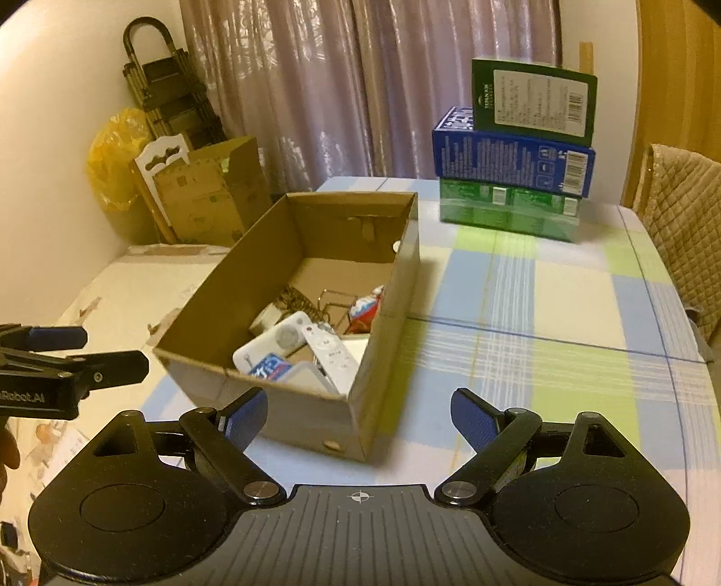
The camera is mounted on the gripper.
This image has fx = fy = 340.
nearer the camera, pixel column 271, row 71 or the tabletop at column 563, row 361 - The tabletop at column 563, row 361.
pixel column 228, row 513 distance from viewpoint - 5 cm.
spatial distance pixel column 120, row 159 to the tabletop at column 563, row 361 - 165 cm.
depth of pixel column 570, row 172 - 44 cm.
